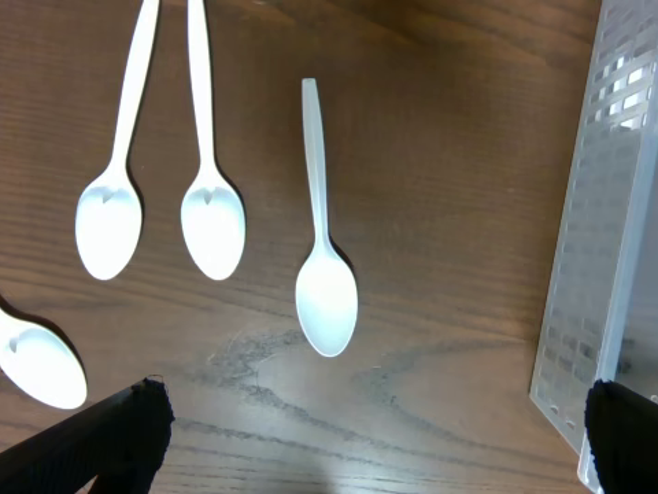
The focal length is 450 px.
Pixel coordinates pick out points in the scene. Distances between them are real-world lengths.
Operator: what is distance between the spot at pixel (70, 217) and the spot at pixel (96, 454)
Robot: About 23.9 cm
Operator: Can the camera see the spoons right now?
Robot: Yes
